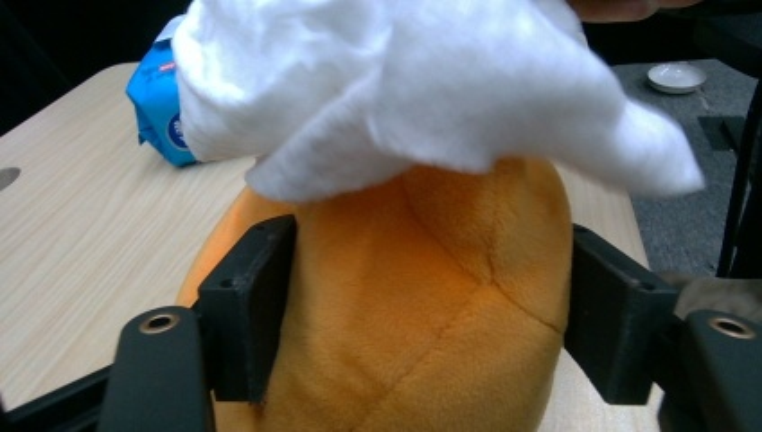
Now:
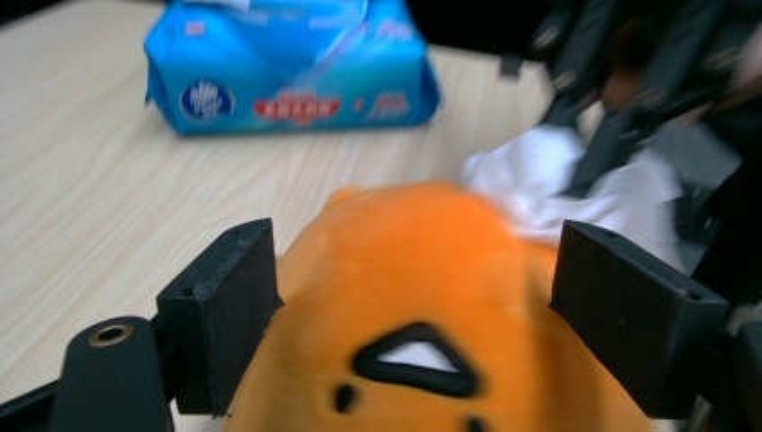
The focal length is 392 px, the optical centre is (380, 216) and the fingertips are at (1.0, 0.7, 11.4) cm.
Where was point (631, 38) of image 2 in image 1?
out of view
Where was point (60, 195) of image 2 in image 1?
[79, 236]
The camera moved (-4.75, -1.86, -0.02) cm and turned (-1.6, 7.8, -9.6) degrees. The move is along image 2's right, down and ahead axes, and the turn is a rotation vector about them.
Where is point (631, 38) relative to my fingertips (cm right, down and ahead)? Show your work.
Same point in image 1: out of view, so can't triangulate
Depth ≈ 14.8 cm
Right of the camera = (x - centre x) * depth / focal length = (631 - 380) * 14.8 / 392 = 9.5 cm
Down from the camera = (y - centre y) * depth / focal length = (38 - 216) * 14.8 / 392 = -6.7 cm
Offset = (right, down, depth) - fingertips = (9.5, -6.7, 14.8) - (1.0, 0.7, 11.4) = (8.5, -7.4, 3.4) cm
Between the fingers? no
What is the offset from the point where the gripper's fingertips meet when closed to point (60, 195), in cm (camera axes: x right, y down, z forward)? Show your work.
Same point in image 1: (79, 236)
Lens distortion: small
Corrected for the turn = (79, 236) rotated by (1.6, -7.8, 9.6) degrees = (-14, 165)
Parallax in x = -14 - 60 = -74 px
Pixels from centre = -14 - 380 = -394 px
Depth = (focal length * move right - pixels from centre * move ahead) / parallax = (392 * (-4.75) - (-394) * (-0.02)) / (-74) = (-1862 - 7.88) / (-74) = -1869.88 / (-74) = 25.3 cm
Right of the camera ≈ -21.0 cm
Down from the camera ≈ -1.4 cm
Offset = (right, down, depth) - fingertips = (-21.0, -1.4, 25.3) - (1.0, 0.7, 11.4) = (-22.0, -2.1, 13.9) cm
Between the fingers? no
